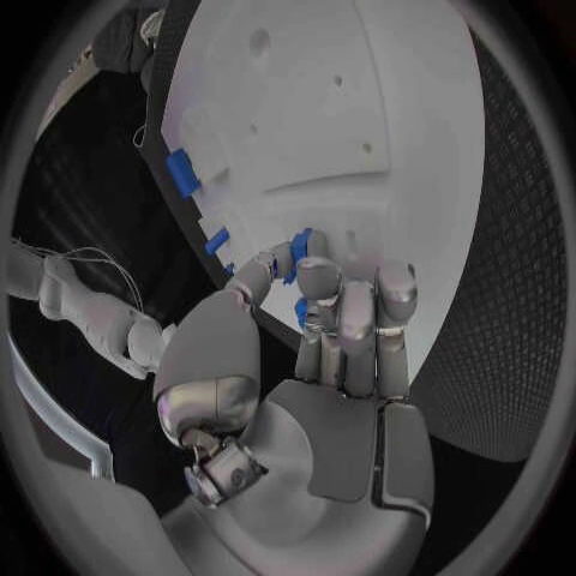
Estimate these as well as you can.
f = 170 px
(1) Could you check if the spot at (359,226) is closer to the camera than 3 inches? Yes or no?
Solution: No.
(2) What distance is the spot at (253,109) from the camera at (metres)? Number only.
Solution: 0.089
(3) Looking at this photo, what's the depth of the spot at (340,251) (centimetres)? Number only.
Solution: 12.2
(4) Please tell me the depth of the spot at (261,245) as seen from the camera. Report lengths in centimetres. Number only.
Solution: 20.2
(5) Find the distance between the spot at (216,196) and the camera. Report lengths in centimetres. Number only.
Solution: 20.7
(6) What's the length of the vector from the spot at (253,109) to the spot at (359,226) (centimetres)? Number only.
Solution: 10.1
